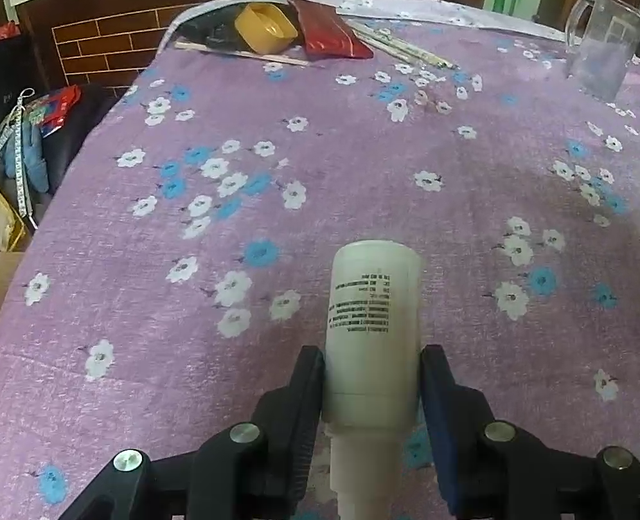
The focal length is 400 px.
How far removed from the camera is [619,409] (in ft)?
0.572

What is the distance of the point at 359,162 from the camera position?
30.7 centimetres

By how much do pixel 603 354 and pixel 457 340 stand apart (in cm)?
10.2

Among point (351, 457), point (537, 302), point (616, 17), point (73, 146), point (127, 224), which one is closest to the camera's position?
point (351, 457)

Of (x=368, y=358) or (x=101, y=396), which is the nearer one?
(x=368, y=358)

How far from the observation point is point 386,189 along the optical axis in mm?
286

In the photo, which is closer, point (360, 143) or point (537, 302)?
point (537, 302)

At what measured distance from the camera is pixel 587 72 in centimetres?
41.8

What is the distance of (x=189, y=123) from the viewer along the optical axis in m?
0.344

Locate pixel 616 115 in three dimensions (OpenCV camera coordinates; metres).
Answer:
(0.396, -0.200, 0.398)

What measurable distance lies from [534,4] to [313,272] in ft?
3.456

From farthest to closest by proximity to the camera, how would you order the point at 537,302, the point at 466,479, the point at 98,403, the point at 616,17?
1. the point at 616,17
2. the point at 537,302
3. the point at 98,403
4. the point at 466,479

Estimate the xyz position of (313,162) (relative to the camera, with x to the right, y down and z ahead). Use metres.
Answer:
(-0.006, -0.076, 0.306)

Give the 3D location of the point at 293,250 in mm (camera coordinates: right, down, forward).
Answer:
(-17, -6, 251)

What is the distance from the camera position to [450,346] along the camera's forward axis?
0.210 m

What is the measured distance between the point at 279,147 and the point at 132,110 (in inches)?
6.98

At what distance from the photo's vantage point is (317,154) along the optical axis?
1.024ft

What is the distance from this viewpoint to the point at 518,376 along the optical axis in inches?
7.69

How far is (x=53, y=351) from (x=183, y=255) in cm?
10.9

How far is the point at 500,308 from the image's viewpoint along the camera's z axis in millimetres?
223

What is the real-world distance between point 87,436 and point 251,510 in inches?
6.41

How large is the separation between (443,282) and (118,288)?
0.207 meters
